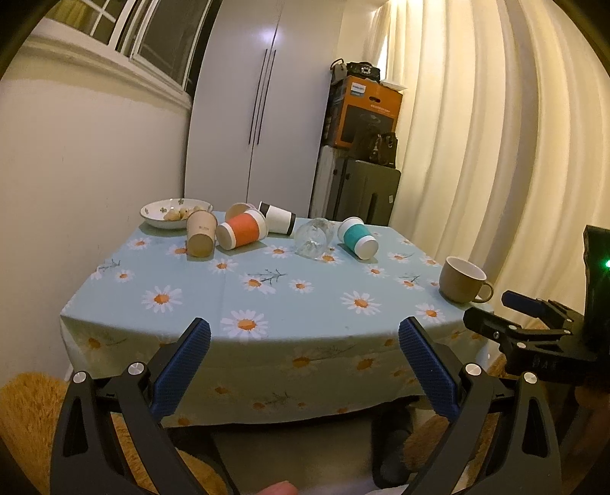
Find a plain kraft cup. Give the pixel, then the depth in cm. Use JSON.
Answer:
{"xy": [200, 238], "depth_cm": 39.2}

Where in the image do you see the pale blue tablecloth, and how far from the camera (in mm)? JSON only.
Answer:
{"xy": [305, 290], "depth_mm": 377}

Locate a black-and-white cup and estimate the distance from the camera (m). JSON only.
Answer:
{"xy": [277, 222], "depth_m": 0.549}

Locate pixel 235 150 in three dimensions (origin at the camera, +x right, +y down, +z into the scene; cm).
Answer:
(-52.6, -77.0, 155.6)

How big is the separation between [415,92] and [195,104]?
1530 mm

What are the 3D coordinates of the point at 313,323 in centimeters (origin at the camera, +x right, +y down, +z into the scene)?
(0.9, 9.1, 30.6)

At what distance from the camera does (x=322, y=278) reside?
1.381 feet

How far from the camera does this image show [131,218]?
33.64 inches

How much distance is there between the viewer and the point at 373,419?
0.538 metres

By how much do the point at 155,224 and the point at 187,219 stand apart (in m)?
0.101

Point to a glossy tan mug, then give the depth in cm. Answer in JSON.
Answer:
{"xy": [461, 279], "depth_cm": 37.4}

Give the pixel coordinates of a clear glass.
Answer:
(314,238)

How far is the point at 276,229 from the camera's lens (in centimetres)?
55.8

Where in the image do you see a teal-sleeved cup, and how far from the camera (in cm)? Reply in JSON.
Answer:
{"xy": [357, 238], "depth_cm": 51.4}

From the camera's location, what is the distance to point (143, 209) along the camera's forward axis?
19.91 inches

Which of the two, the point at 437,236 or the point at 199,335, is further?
the point at 437,236

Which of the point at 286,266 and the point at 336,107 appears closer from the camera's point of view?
the point at 286,266

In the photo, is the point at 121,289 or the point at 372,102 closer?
the point at 121,289

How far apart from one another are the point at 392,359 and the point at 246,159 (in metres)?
1.650

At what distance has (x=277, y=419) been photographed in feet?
1.171

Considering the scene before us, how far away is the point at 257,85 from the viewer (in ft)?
4.487

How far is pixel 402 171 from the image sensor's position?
4.466 feet

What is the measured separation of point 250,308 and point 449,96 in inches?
56.53
